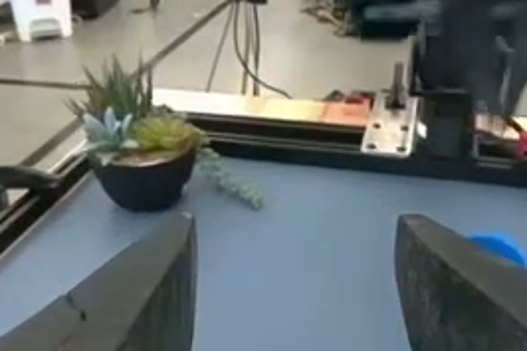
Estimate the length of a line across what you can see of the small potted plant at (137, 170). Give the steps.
True size ~ 9.8 cm
Opposite edges: (109, 197), (187, 124)
Size in the image = sqrt((187 - 109)**2 + (197 - 124)**2) = 107 px
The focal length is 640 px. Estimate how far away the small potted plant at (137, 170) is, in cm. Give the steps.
Distance = focal length * true size / size in the image = 640 * 9.8 / 107 = 58.6 cm
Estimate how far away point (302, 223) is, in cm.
57.4
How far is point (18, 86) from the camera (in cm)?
347.2
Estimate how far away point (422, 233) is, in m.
0.096
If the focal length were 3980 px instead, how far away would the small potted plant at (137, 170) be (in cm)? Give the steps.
Distance = focal length * true size / size in the image = 3980 * 9.8 / 107 = 364.5 cm
